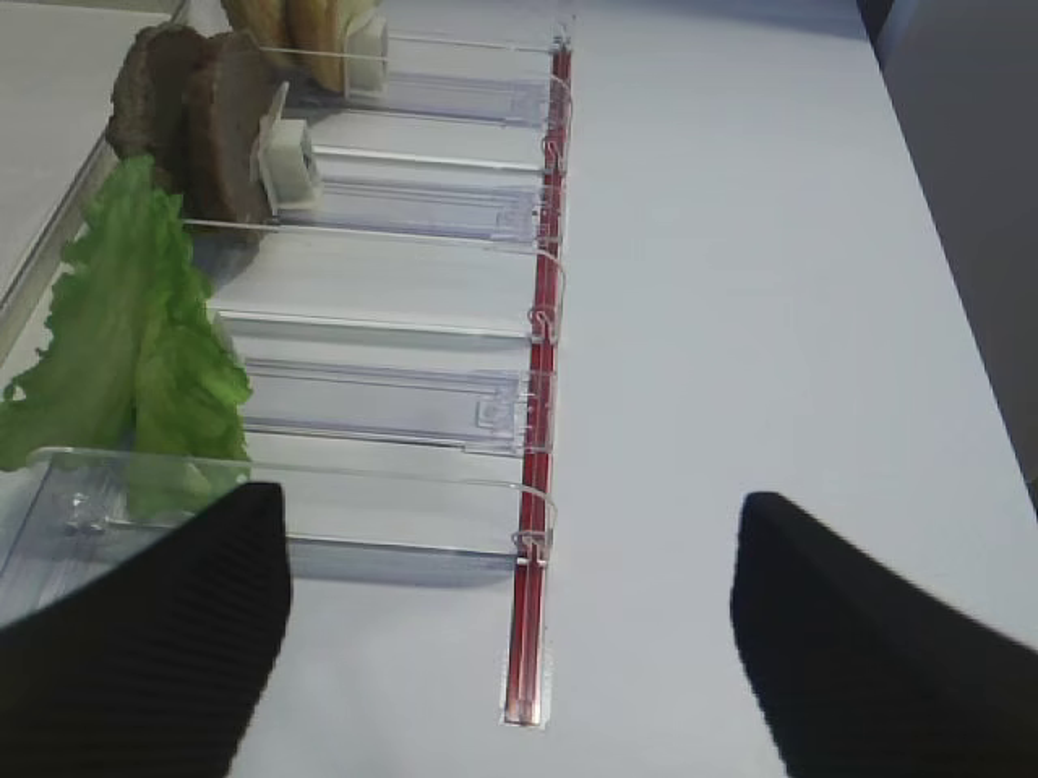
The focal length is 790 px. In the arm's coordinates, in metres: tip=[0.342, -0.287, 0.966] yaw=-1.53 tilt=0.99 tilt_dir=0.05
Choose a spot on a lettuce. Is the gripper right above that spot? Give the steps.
Lettuce: pixel (138, 349)
Going straight down, the gripper lands at: (521, 740)
Error right in the image ≈ -0.133 m
Error up in the image ≈ 0.112 m
Image right, in the arm's axes = (cos(yaw), sin(yaw)) = (cos(-1.53), sin(-1.53)) = (0.041, -0.999)
Image up, in the arm's axes = (-sin(yaw), cos(yaw)) = (0.999, 0.041)
Move = error right × image right + error up × image up = -0.133 × (0.041, -0.999) + 0.112 × (0.999, 0.041) = (0.106, 0.137) m
New position = tip + move = (0.342, -0.287) + (0.106, 0.137) = (0.448, -0.150) m
Length of the move = √(0.106² + 0.137²) = 0.173 m
Lined up (within 0.02 m)? 0.173 ≥ 0.02, so no
